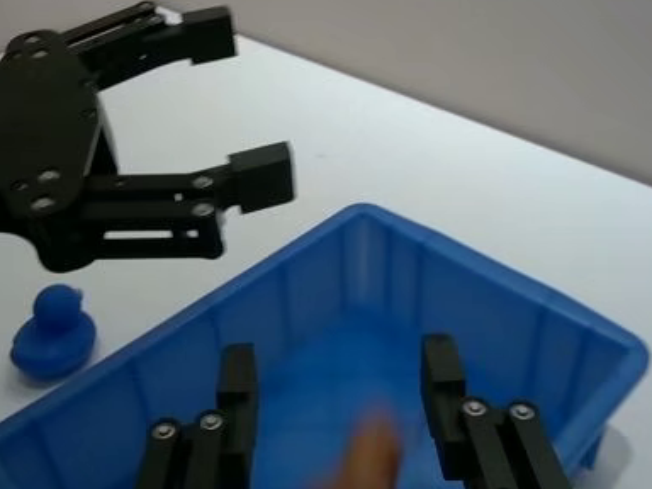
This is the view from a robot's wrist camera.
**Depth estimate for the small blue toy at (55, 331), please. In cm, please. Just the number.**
38.7

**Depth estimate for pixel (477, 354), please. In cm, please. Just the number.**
37.5

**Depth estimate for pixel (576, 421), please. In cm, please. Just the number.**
27.1

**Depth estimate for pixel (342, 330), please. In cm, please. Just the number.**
40.7

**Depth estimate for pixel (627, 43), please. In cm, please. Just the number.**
48.8

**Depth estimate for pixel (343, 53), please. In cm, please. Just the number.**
69.6

